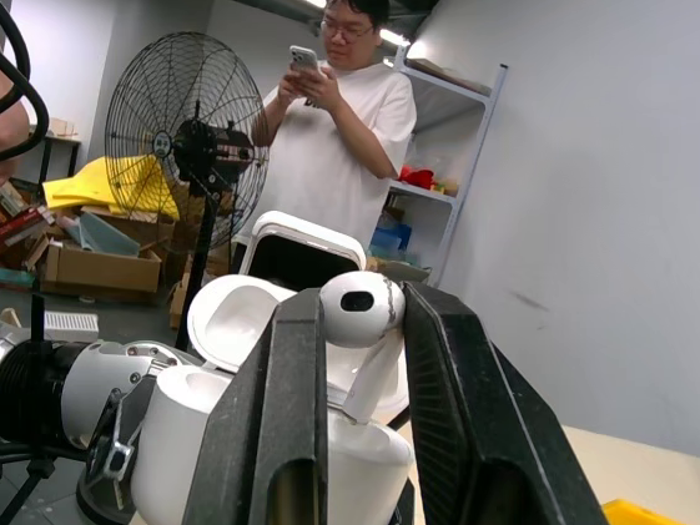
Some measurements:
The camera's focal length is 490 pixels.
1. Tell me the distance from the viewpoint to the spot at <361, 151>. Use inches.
47in
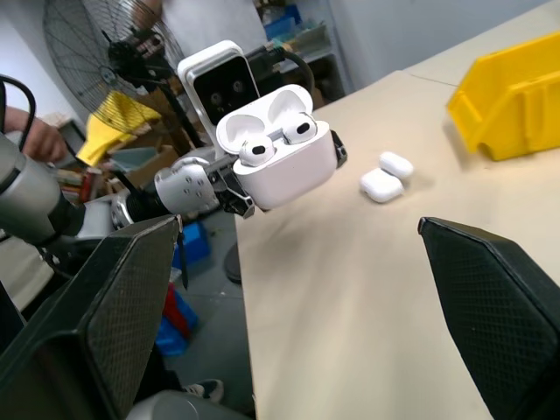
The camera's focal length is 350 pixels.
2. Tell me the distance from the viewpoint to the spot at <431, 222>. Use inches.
4in
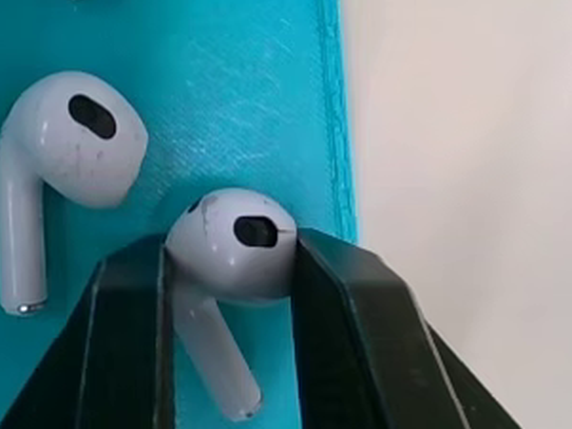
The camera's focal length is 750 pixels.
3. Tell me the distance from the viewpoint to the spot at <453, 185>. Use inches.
5in
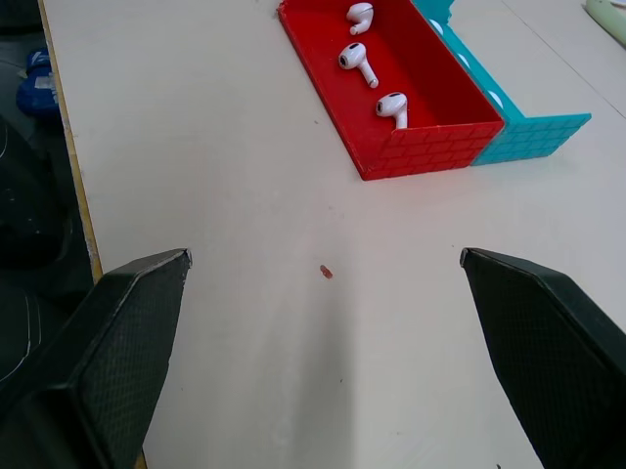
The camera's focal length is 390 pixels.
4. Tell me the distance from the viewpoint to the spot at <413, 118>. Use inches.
10in
